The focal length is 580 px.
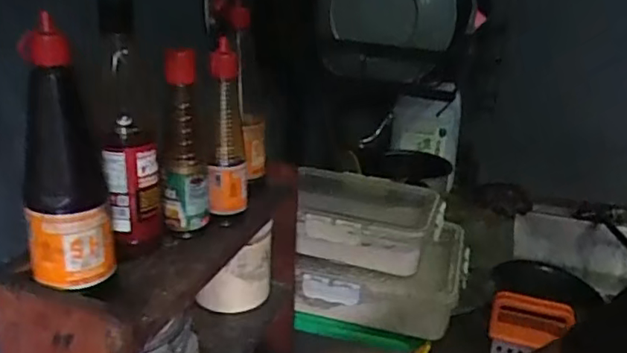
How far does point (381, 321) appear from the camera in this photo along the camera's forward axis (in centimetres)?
69.8

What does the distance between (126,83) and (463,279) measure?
18.70 inches

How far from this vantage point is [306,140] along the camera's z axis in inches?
41.89

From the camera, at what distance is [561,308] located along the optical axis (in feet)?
2.548

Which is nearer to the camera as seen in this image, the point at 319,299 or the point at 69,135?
the point at 69,135

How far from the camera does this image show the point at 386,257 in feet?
2.302

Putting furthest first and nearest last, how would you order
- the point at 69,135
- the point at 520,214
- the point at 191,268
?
the point at 520,214 > the point at 191,268 > the point at 69,135

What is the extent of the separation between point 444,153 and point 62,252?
125.5 cm

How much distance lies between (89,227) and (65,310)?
56 mm

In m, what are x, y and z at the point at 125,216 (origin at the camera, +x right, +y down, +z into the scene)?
(-0.151, 0.032, 0.465)

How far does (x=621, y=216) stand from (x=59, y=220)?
1.570 m

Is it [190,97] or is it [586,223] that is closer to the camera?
[190,97]

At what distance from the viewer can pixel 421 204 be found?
78.1 cm

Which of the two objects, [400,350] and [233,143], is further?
[400,350]

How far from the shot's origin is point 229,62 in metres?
0.494

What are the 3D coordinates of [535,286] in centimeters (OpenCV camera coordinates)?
(44.5, 22.0, 115.7)

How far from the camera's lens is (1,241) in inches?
17.32

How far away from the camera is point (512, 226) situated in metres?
1.546

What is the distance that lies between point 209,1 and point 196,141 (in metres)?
0.162

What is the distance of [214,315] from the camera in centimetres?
62.7

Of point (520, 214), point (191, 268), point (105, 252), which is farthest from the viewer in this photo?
point (520, 214)

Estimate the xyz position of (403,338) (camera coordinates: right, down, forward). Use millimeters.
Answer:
(110, 199, 709)

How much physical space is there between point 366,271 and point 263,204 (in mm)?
176
